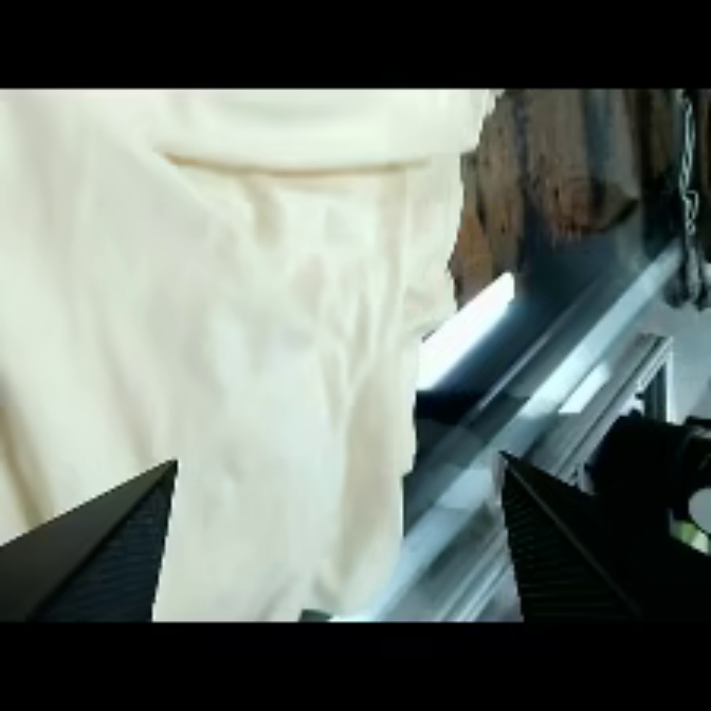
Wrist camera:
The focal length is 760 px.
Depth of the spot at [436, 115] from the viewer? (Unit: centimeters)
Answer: The camera is 49.0 cm from the spot at [436, 115].
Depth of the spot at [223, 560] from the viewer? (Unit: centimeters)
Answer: The camera is 39.9 cm from the spot at [223, 560].
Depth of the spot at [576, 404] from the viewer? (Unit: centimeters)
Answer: The camera is 72.9 cm from the spot at [576, 404].
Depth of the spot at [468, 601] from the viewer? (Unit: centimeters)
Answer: The camera is 59.9 cm from the spot at [468, 601].
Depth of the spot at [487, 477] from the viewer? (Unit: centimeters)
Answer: The camera is 62.0 cm from the spot at [487, 477].
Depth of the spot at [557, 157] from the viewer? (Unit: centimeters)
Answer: The camera is 62.7 cm from the spot at [557, 157].
